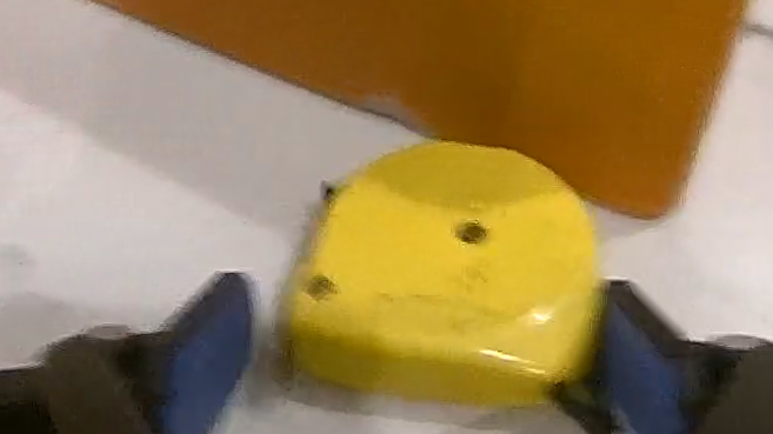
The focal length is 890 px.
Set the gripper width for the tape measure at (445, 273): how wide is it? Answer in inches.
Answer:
1.9in
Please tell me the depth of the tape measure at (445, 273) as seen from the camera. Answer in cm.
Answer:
13.3cm
